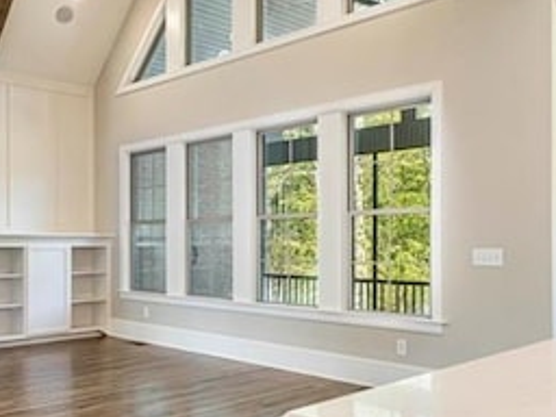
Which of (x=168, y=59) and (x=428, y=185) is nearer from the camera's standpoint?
(x=428, y=185)

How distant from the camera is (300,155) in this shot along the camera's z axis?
6.43 m

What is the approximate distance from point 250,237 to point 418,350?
2.08 metres

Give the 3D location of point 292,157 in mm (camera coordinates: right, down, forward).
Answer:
(112, -477, 6508)

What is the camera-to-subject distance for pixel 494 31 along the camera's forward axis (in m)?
5.07

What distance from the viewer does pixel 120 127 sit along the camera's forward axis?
8.35 m

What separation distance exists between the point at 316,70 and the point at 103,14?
3.27 meters

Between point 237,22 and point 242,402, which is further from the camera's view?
point 237,22

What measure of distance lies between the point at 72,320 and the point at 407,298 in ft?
15.1

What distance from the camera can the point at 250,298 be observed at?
22.0 ft

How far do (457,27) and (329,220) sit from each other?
1838 mm

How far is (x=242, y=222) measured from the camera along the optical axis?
6777 mm

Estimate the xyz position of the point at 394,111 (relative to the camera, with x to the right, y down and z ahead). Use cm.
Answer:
(94, -79, 576)

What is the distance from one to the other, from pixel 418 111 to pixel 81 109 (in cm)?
486

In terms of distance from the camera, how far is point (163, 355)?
23.2 ft

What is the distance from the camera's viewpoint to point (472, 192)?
5.14 metres

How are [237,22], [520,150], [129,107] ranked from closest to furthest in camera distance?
[520,150]
[237,22]
[129,107]

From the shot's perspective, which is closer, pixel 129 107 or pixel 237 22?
pixel 237 22

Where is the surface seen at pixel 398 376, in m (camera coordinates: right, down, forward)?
(0.94, 1.35, 5.39)

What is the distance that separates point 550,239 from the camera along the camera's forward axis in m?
4.75

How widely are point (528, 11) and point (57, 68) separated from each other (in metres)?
5.59

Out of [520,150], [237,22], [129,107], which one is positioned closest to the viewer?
[520,150]

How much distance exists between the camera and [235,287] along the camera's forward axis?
685 centimetres
